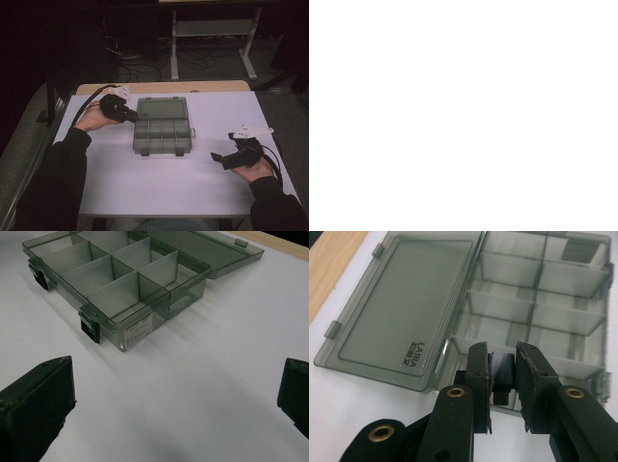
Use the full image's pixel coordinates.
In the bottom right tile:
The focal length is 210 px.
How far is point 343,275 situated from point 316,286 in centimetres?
5.6

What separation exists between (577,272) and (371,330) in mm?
226

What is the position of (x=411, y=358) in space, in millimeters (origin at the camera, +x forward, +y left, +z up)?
(209, 49, -12)

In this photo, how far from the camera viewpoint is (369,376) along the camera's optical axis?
8.40 inches

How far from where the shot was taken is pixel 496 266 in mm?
223

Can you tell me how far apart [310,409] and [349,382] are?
0.04m

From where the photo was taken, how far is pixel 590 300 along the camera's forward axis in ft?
0.73

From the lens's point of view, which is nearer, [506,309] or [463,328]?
[506,309]

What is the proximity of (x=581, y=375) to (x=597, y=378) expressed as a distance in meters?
0.02

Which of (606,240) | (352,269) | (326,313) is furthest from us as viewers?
(352,269)

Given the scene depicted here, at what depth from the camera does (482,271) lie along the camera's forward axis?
23.8 centimetres

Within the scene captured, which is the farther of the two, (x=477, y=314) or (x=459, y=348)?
(x=477, y=314)

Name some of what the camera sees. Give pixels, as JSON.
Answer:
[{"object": "small block", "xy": [501, 370]}]

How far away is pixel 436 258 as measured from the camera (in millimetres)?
270

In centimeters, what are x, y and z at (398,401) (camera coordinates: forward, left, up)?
(21.3, 6.3, -5.5)

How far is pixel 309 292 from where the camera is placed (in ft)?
1.01

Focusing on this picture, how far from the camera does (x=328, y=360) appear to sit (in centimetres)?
23.1

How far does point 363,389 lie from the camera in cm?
22.3
